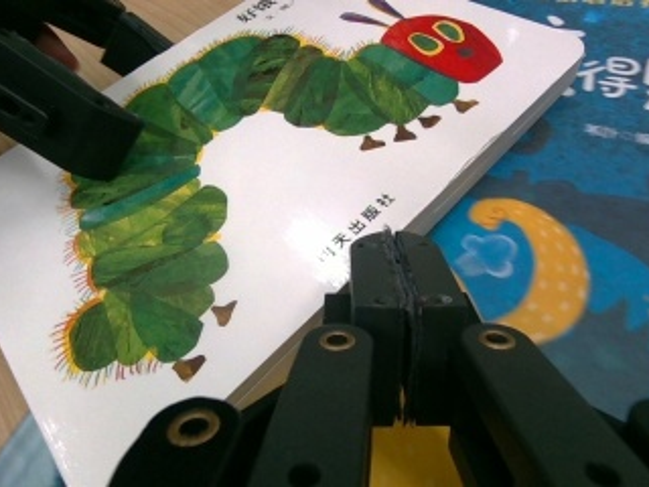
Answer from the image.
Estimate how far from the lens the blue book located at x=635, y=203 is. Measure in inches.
4.3
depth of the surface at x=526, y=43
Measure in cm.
12.8
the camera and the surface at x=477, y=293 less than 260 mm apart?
Yes
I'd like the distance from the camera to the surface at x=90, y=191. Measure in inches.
5.3
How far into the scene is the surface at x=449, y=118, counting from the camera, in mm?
115
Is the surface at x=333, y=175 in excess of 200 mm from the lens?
No
